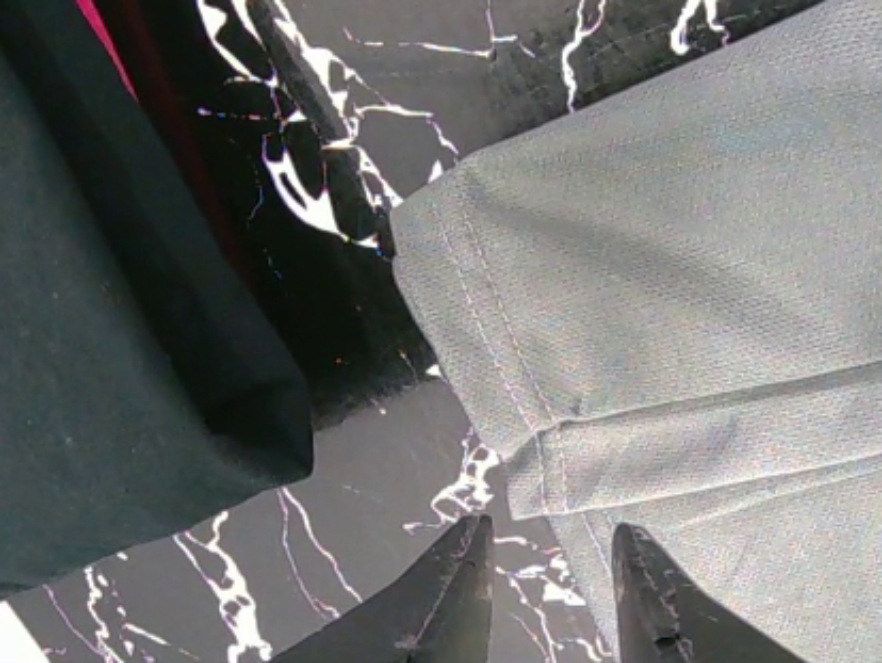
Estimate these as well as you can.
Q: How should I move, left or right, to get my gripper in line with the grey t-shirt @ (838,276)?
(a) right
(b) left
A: (a) right
